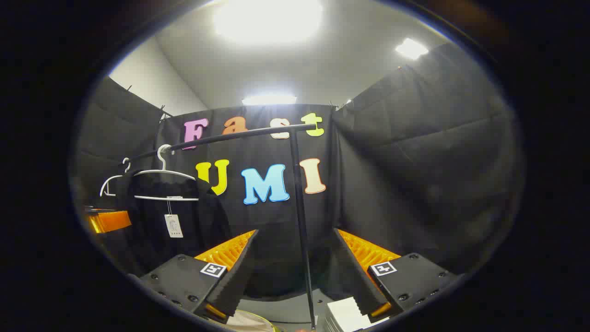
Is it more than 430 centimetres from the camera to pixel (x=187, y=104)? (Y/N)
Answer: N
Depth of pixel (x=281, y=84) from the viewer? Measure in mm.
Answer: About 2546 millimetres
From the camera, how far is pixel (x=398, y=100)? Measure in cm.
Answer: About 57.0 centimetres
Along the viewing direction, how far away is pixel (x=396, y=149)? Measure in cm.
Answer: About 60.4 centimetres
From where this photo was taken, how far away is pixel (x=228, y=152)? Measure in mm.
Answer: About 1061 millimetres
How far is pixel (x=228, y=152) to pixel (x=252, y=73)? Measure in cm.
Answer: About 226.9 centimetres
